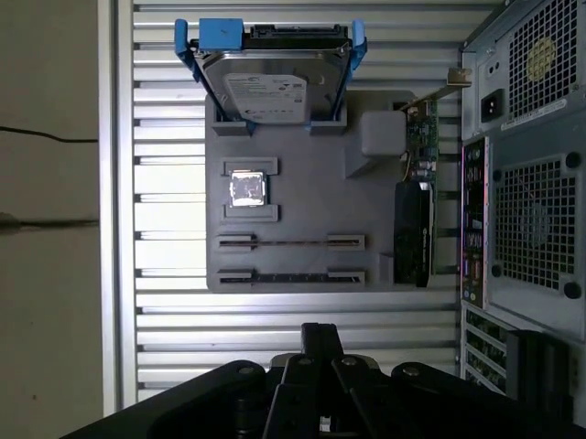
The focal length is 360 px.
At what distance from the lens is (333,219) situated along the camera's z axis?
0.370 m

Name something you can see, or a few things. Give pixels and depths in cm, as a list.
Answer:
- dark expansion card (412, 230): 31.2 cm
- ram (291, 241): 37.1 cm
- processor (248, 189): 35.9 cm
- grey parts holder (302, 196): 37.0 cm

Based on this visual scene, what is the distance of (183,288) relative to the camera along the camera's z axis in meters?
0.380

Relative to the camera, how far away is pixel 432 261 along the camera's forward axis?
0.302 meters

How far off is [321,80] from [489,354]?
272mm

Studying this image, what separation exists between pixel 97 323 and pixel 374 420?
4.404 ft

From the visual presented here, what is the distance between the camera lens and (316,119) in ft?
1.143

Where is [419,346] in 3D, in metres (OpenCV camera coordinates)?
(0.134, 0.130, 0.381)

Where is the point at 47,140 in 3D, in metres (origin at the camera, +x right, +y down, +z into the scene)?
(-0.814, -0.274, 1.182)

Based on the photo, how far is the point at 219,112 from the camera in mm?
334

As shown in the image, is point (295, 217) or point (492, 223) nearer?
point (492, 223)

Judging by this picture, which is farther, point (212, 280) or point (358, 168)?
point (212, 280)

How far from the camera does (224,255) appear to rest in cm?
37.1

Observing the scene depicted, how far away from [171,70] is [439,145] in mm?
292

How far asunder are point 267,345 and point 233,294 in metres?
0.064

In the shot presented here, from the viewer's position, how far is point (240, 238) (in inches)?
14.24

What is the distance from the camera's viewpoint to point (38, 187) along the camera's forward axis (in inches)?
46.70

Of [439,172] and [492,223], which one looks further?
[439,172]
